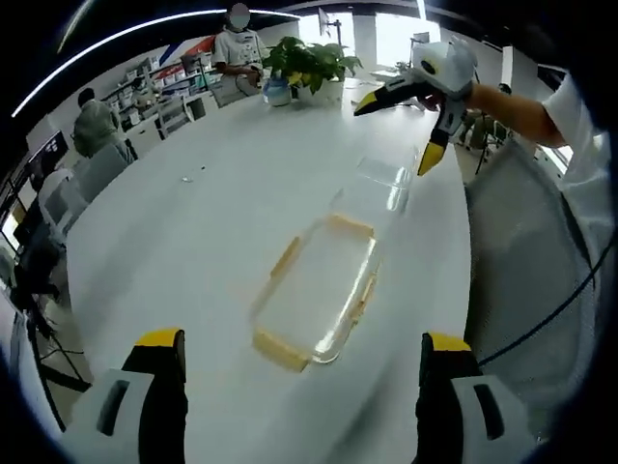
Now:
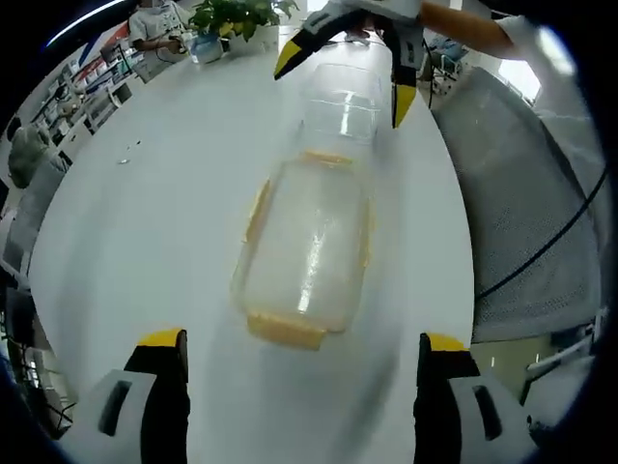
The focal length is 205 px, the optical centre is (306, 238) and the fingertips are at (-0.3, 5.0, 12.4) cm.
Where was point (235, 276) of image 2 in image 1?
[254, 303]
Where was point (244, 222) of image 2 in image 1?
[273, 264]
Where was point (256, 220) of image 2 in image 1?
[282, 264]
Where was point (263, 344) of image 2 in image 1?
[258, 355]
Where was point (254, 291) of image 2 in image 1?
[265, 315]
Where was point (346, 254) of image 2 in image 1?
[344, 305]
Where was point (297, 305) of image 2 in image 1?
[293, 333]
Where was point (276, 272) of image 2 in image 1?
[286, 305]
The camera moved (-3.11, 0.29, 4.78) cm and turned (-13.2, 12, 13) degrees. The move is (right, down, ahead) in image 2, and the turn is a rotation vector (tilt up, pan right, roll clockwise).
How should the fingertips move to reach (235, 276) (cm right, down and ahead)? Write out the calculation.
Match in image 1: (254, 303)
Lens distortion: too large to triangulate
Depth: about 18.0 cm
Right of the camera: about -6.6 cm
Down from the camera: about 3.5 cm
Offset = (right, down, depth) - fingertips = (-6.6, 3.5, 18.0) - (-0.3, 5.0, 12.4) = (-6.3, -1.5, 5.6) cm
Would closing now pinch that exact spot? no
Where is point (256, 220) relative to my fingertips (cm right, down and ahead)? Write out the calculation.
Match in image 1: (282, 264)
Lens distortion: too large to triangulate
Depth: about 20.4 cm
Right of the camera = (x - centre x) * depth / focal length = (256 - 306) * 20.4 / 205 = -5.0 cm
Down from the camera = (y - centre y) * depth / focal length = (220 - 238) * 20.4 / 205 = -1.8 cm
Offset = (right, down, depth) - fingertips = (-5.0, -1.8, 20.4) - (-0.3, 5.0, 12.4) = (-4.7, -6.8, 8.0) cm
Would closing now pinch that exact spot? no
